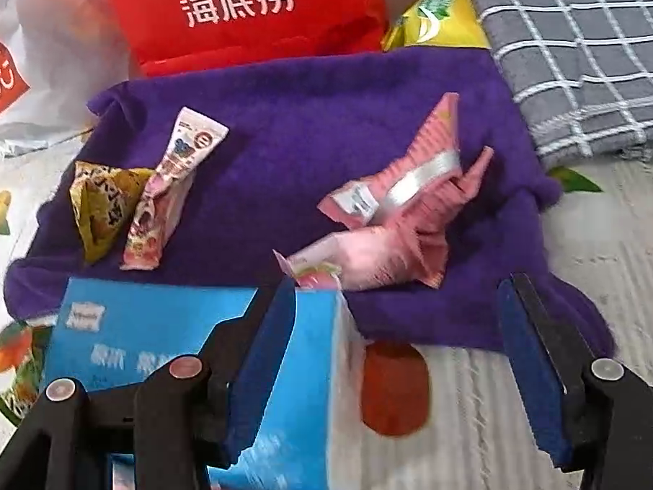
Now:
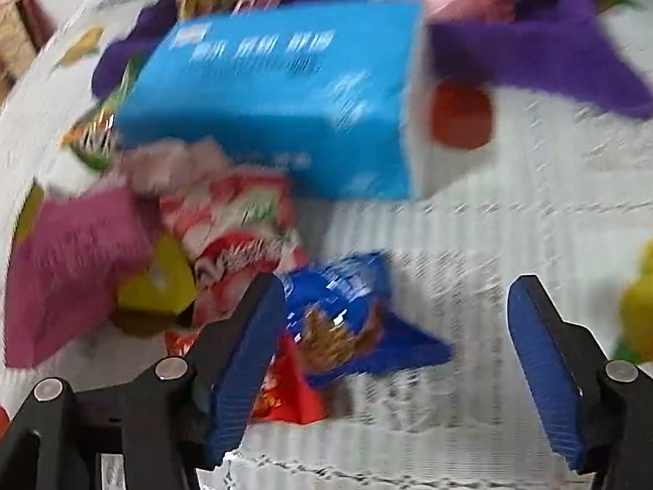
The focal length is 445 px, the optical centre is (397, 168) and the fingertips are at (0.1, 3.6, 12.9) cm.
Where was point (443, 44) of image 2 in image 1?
[369, 318]
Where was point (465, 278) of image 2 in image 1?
out of view
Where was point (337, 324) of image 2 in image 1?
out of view
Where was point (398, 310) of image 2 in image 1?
out of view
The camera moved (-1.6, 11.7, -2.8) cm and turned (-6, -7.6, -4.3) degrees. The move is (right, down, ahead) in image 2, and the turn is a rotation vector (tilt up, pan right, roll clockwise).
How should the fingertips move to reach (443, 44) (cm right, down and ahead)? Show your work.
Match in image 1: (369, 318)
Lens distortion: small
Corrected for the turn = (369, 318) rotated by (6, 7.6, 4.3) degrees = (419, 267)
Parallax in y = 267 - 44 = 223 px
Pixels from centre = 267 - 168 = 99 px
Depth = (focal length × move down - pixels from centre × move ahead) / parallax = (445 × 11.7 - 99 × (-2.8)) / 223 = (5206.5 - (-277.2)) / 223 = 5483.7 / 223 = 24.6 cm
Right of the camera ≈ 2.7 cm
Down from the camera ≈ -7.1 cm
Offset = (right, down, depth) - fingertips = (2.7, -7.1, 24.6) - (0.1, 3.6, 12.9) = (2.6, -10.7, 11.7) cm
Is that point where the fingertips would close? no
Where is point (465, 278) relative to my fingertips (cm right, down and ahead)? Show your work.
Match in image 1: out of view, so can't triangulate
Estimated depth ≈ 17.9 cm
Right of the camera ≈ 2.8 cm
Down from the camera ≈ 4.6 cm
Offset = (right, down, depth) - fingertips = (2.8, 4.6, 17.9) - (0.1, 3.6, 12.9) = (2.7, 1.0, 5.0) cm
Is that point where the fingertips would close? no
